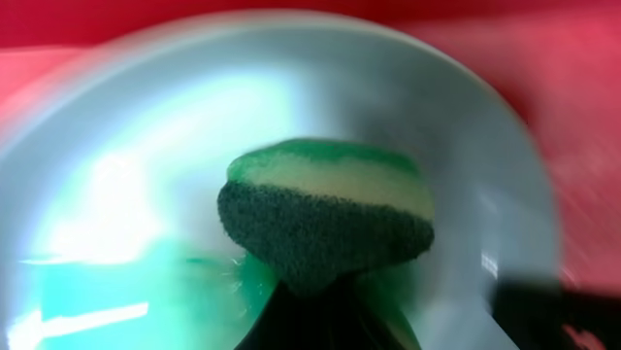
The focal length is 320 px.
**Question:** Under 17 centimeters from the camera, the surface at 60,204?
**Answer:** yes

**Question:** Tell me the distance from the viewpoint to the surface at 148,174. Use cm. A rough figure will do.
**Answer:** 8

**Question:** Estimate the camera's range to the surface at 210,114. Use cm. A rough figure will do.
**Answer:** 8

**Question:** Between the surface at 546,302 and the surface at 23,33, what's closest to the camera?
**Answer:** surface at 23,33

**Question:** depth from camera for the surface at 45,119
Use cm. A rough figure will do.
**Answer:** 7

